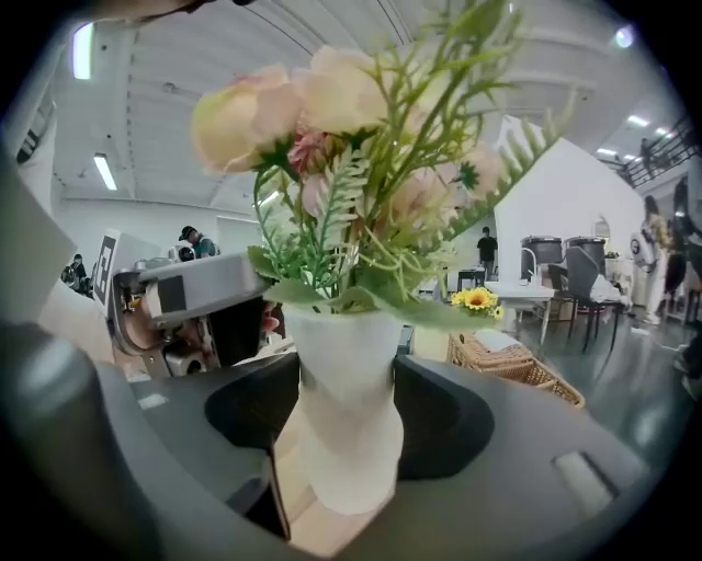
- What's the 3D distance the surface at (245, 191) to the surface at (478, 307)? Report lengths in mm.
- It's about 4505 millimeters.
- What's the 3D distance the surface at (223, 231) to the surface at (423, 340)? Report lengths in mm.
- It's about 5270 millimeters.
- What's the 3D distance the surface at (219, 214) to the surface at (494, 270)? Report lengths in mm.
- It's about 7375 millimeters.
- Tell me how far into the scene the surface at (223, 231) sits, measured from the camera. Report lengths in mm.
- Around 3886 millimeters.
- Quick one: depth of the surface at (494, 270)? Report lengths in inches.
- It's about 132.4 inches away.
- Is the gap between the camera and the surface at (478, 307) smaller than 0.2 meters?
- Nope
